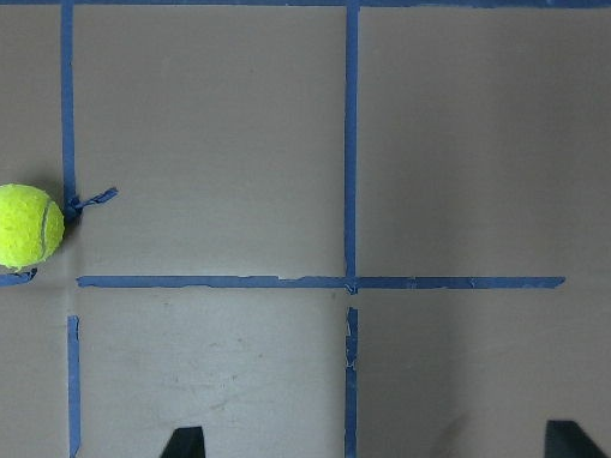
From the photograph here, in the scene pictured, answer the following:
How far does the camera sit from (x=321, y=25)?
46.8 centimetres

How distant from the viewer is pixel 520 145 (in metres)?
0.47

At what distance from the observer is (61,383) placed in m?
0.49

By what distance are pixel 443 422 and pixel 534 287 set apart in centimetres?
14.2

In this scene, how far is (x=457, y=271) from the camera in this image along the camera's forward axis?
473 millimetres

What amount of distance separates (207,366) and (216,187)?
0.15 meters

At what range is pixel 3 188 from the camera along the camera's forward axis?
1.449 ft

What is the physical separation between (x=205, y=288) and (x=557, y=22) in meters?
0.38

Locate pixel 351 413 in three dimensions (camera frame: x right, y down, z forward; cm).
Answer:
(4.0, 16.1, 48.1)

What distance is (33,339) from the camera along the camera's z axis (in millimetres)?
489

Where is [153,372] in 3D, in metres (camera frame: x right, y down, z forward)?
(-0.132, 0.125, 0.486)

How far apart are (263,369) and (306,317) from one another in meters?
0.06

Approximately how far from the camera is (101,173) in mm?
480

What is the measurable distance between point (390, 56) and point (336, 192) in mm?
123

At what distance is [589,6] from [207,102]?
0.33 m

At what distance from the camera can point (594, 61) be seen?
1.514 feet

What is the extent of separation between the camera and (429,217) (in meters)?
0.47

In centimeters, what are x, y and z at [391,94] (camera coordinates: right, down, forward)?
(7.3, -11.4, 46.9)
